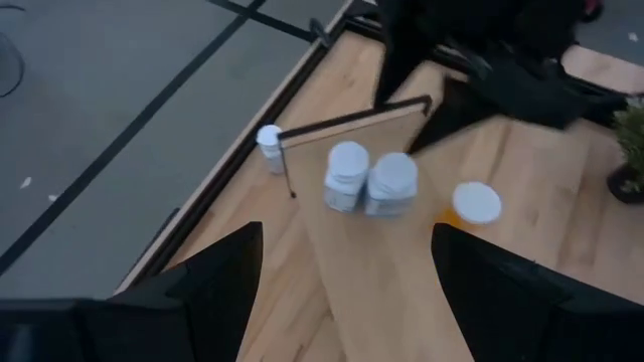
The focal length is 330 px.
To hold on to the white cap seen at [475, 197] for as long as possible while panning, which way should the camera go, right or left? right
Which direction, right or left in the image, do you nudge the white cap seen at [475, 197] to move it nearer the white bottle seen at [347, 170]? left
